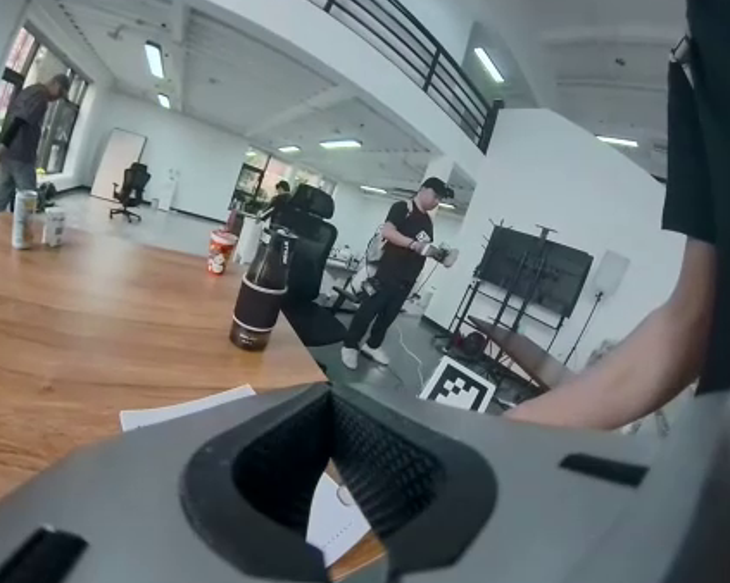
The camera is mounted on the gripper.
distance from camera to pixel (254,149) (centimeters)? Round it. Don't use digits. four hundred sixty-nine centimetres
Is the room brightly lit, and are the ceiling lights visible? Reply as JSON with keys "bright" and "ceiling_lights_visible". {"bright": true, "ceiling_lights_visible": true}
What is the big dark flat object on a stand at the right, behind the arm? It is a large black screen on a stand.
Which is closer to the camera if you compare pixel (292,219) and the bottle near (259,292)? the bottle near (259,292)
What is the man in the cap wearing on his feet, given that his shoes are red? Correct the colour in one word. White
If I drew a straight line from pixel (399,345) to pixel (358,485), how long would it be (centimeters)? Round it. Don't use digits. three hundred four centimetres
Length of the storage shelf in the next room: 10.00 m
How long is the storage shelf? The storage shelf is 10.00 m long.
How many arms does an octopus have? An octopus has eight arms.
